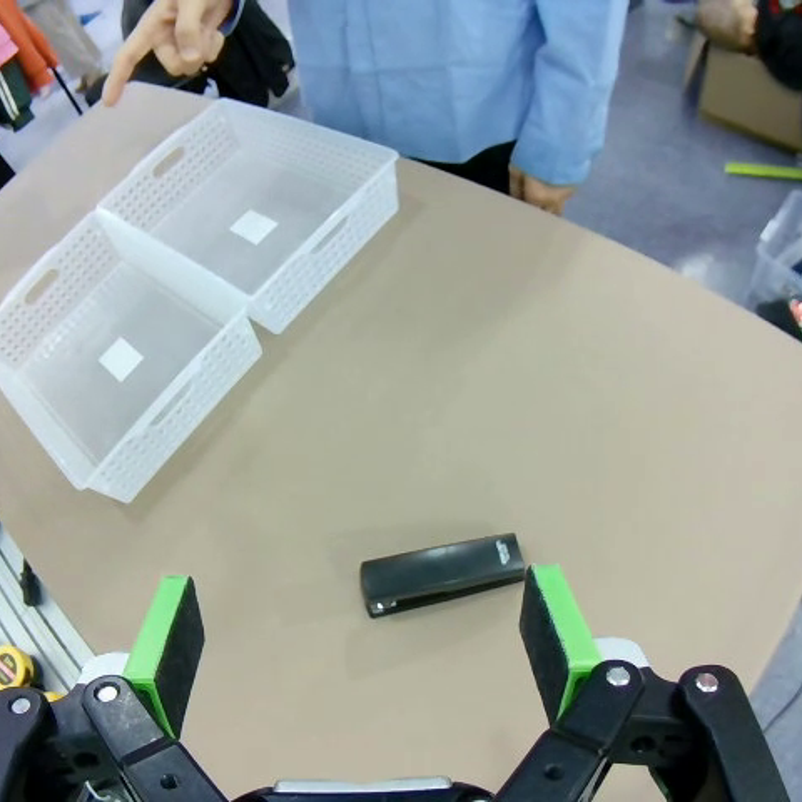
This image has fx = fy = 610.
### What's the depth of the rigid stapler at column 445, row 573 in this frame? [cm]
Its depth is about 40.2 cm.

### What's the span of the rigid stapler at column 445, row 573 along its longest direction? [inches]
Looks like 4.5 in.

